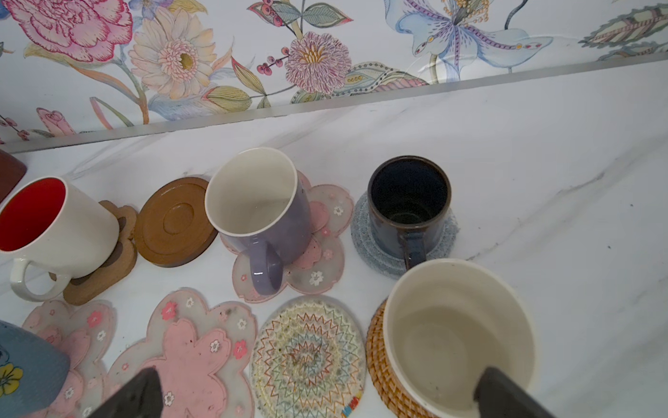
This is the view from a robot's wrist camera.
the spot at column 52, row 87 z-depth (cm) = 45.4
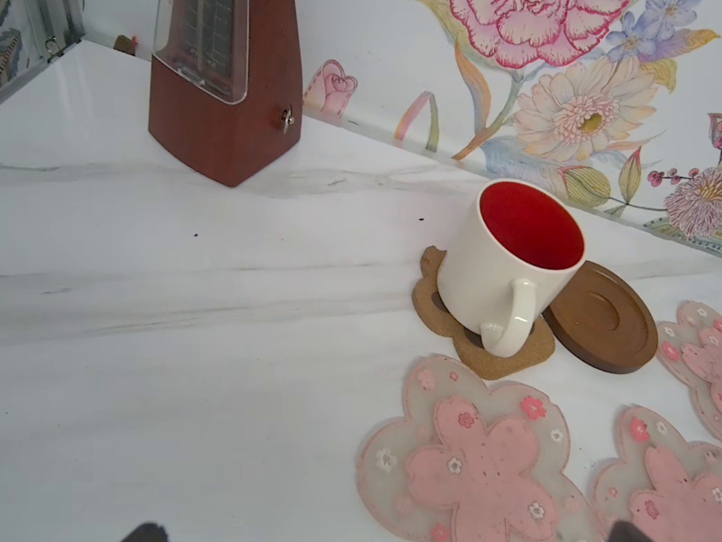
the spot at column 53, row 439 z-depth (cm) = 23.8
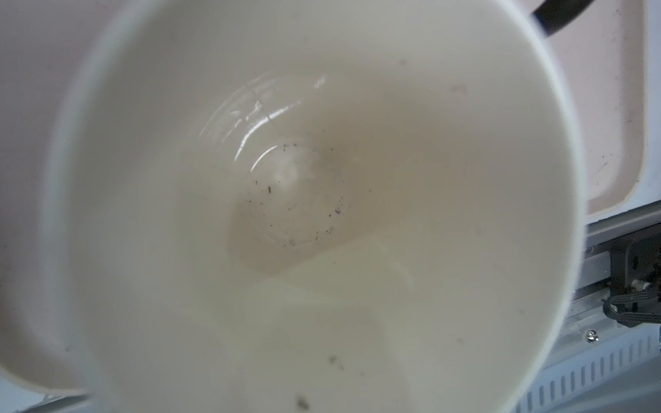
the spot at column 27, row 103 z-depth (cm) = 10.5
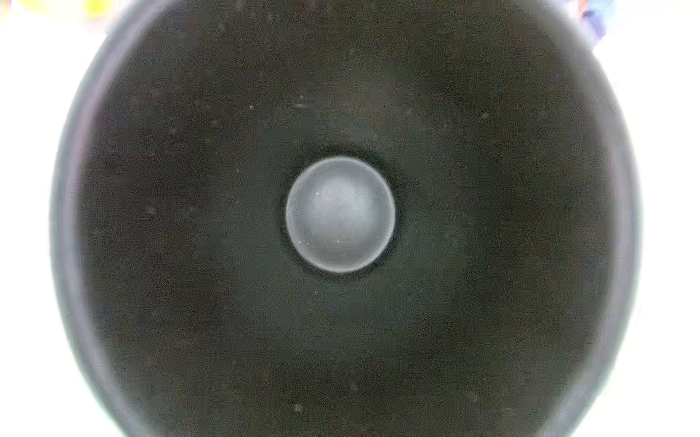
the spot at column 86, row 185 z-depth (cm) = 5.3
